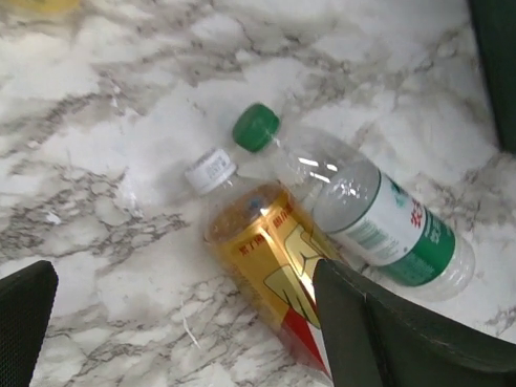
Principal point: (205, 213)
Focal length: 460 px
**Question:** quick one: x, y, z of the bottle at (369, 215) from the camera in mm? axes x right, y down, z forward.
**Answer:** 115, 2, 319

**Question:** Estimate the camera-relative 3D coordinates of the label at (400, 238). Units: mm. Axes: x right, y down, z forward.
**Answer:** 141, 18, 330

